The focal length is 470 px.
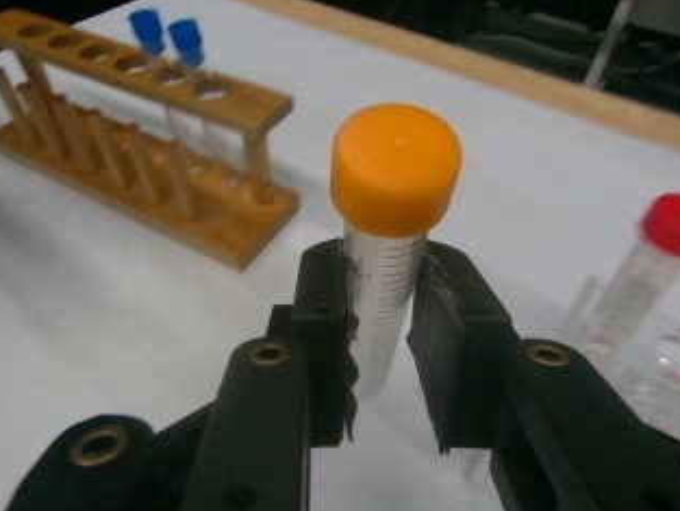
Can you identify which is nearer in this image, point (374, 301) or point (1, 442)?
point (374, 301)

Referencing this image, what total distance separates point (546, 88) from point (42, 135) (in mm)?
460

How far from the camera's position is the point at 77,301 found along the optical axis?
272 millimetres

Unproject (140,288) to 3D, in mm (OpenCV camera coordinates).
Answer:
(-120, 20, 280)

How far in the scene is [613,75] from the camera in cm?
167.9

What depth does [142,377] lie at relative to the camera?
242mm

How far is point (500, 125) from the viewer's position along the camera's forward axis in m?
0.402

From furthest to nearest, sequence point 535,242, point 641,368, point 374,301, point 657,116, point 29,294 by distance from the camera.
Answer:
point 657,116 → point 535,242 → point 29,294 → point 641,368 → point 374,301

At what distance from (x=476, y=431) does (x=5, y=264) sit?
311 mm

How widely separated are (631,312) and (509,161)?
0.717 ft

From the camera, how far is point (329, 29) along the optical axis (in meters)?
0.561

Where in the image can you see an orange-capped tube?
[392, 246]

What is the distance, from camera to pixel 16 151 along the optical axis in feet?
1.115

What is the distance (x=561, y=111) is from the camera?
455 mm

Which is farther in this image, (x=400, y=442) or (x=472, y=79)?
(x=472, y=79)

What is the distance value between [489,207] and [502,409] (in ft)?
0.897

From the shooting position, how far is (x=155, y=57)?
26.3 centimetres

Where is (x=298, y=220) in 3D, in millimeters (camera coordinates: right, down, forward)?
(-28, -24, 321)
